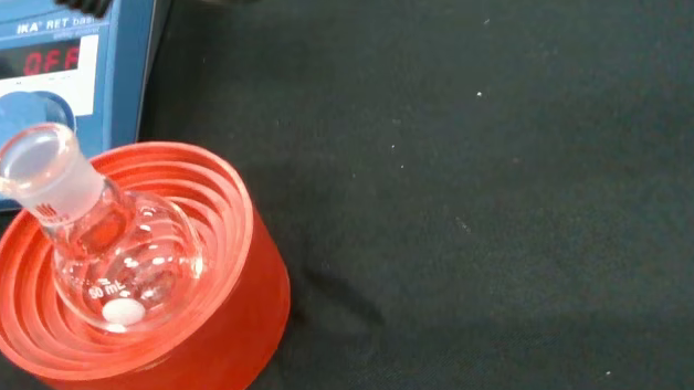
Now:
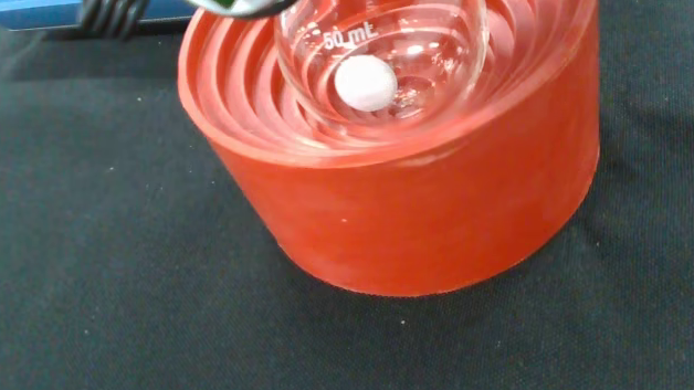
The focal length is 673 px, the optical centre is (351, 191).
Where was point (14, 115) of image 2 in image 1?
out of view
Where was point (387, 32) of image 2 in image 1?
[129, 269]
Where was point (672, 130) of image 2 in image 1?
[331, 286]
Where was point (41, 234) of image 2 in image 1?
out of view
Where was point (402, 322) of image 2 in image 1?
out of view
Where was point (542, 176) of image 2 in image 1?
[237, 347]
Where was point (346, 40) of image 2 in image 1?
[102, 277]
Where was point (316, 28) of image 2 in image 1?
[81, 271]
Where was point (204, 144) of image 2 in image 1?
hidden
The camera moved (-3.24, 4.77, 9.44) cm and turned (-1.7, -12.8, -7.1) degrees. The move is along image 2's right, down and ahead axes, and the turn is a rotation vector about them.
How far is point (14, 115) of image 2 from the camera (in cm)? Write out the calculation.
In image 1: out of view, so can't triangulate
Estimated depth ≈ 25.3 cm
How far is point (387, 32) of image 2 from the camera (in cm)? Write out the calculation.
In image 1: (129, 269)
Lens distortion: small
With the camera's turn undone = (129, 269) rotated by (1.7, 12.8, 7.1) degrees = (280, 228)
Parallax in y = 228 - 32 = 196 px
Pixels from centre = 228 - 191 = 37 px
Depth = (focal length · move down - pixels from centre · move ahead) / parallax = (673 · 4.77 - 37 · 9.44) / 196 = (3210.21 - 349.28) / 196 = 2860.93 / 196 = 14.6 cm
